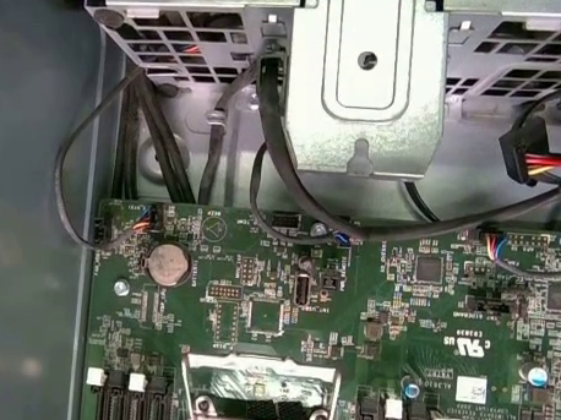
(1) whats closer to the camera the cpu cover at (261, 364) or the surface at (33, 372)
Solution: The surface at (33, 372).
